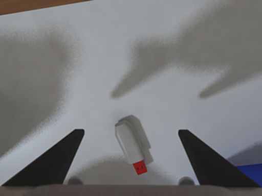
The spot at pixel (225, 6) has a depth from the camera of 5.5 inches.
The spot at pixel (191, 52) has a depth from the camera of 5.9 inches.
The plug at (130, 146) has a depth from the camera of 6.2 inches.
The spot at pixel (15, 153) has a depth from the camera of 6.7 inches.
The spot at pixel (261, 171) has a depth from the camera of 6.5 inches.
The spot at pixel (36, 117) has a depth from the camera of 6.4 inches.
